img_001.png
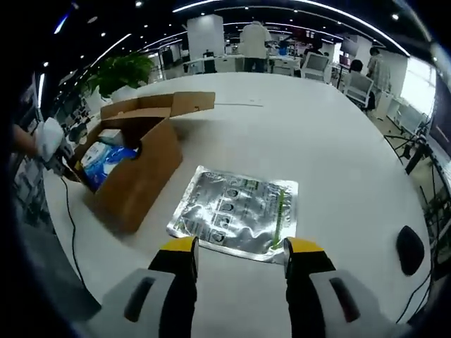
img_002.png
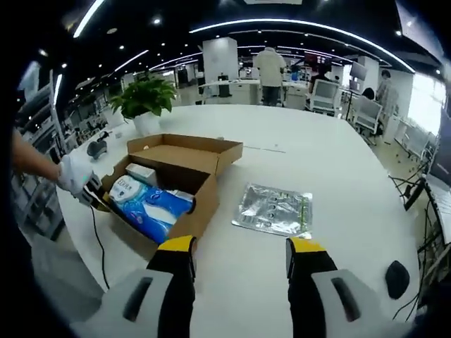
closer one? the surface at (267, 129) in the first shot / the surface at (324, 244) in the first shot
surface at (324, 244) in the first shot
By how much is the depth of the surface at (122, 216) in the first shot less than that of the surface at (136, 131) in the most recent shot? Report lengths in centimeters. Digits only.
61.2
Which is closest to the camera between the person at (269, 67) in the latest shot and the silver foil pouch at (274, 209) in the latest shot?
silver foil pouch
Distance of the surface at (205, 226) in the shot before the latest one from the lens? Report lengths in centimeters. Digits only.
17.5
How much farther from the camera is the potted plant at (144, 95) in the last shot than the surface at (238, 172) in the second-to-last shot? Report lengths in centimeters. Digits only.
30.9
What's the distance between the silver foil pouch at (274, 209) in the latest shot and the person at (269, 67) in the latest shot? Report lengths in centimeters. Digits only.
265.1
